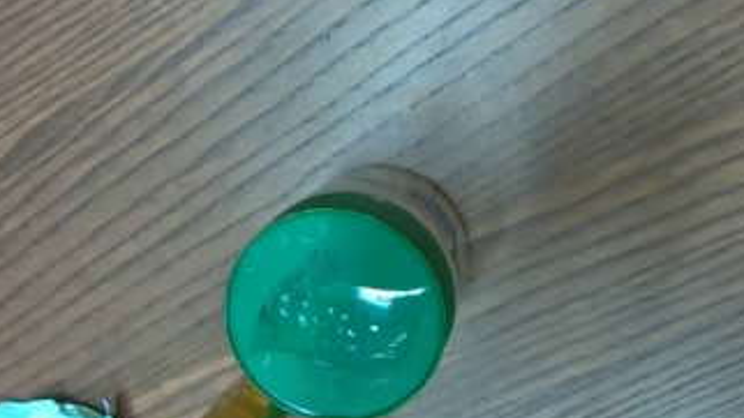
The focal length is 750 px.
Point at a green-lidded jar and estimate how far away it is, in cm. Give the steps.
Location: (345, 278)
Endpoints: (277, 217), (430, 370)
Size in pixels = sqrt((430 - 277)**2 + (370 - 217)**2) = 216 px
True size ~ 6.1 cm
Depth = focal length * true size / size in pixels = 750 * 6.1 / 216 = 21.2 cm
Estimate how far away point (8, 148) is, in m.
0.31
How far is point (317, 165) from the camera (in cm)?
29.1
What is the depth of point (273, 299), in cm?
21.4
